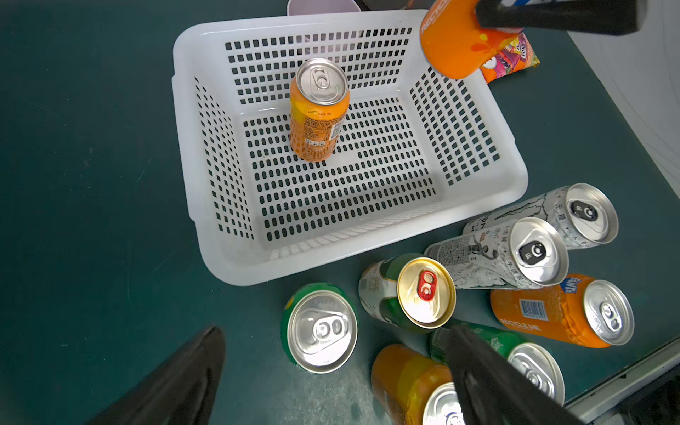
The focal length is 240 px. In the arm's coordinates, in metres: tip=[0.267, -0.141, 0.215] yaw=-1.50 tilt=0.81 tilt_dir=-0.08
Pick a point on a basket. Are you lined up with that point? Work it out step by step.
Basket: pixel (258, 31)
Going straight down, the gripper lands at: (316, 317)
Error right in the picture ≈ -0.073 m
Error up in the picture ≈ 0.282 m
Picture right, in the arm's axes = (cos(yaw), sin(yaw)) = (cos(-1.50), sin(-1.50)) = (0.071, -0.997)
Picture up, in the arm's axes = (-sin(yaw), cos(yaw)) = (0.997, 0.071)
Move = error right × picture right + error up × picture up = -0.073 × (0.071, -0.997) + 0.282 × (0.997, 0.071) = (0.276, 0.093) m
Goal = tip + move = (0.267, -0.141) + (0.276, 0.093) = (0.543, -0.048) m
Length of the move = √(0.276² + 0.093²) = 0.291 m
Lined up (within 0.02 m)? 0.291 ≥ 0.02, so no
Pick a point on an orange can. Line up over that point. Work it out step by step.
Orange can: pixel (316, 121)
Going straight down, the gripper lands at: (316, 317)
Error right in the picture ≈ -0.004 m
Error up in the picture ≈ 0.176 m
Picture right, in the arm's axes = (cos(yaw), sin(yaw)) = (cos(-1.50), sin(-1.50)) = (0.071, -0.997)
Picture up, in the arm's axes = (-sin(yaw), cos(yaw)) = (0.997, 0.071)
Move = error right × picture right + error up × picture up = -0.004 × (0.071, -0.997) + 0.176 × (0.997, 0.071) = (0.175, 0.016) m
Goal = tip + move = (0.267, -0.141) + (0.175, 0.016) = (0.442, -0.125) m
Length of the move = √(0.175² + 0.016²) = 0.176 m
Lined up already (within 0.02 m)? 0.176 ≥ 0.02, so no
